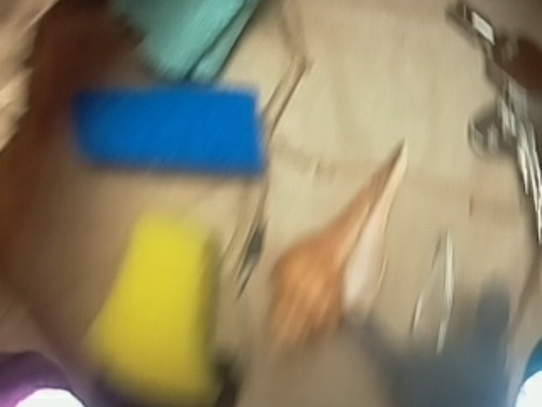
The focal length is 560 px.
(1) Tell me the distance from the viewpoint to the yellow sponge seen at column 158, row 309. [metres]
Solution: 0.186 metres.
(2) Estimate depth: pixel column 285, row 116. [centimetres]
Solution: 21.5 centimetres.
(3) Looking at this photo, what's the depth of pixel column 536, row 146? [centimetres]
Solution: 20.7 centimetres.
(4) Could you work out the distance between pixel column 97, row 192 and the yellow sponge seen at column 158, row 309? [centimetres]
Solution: 5.6 centimetres.
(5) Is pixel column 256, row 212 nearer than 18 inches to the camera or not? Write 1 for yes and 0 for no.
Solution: 1
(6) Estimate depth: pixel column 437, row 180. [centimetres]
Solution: 21.0 centimetres.
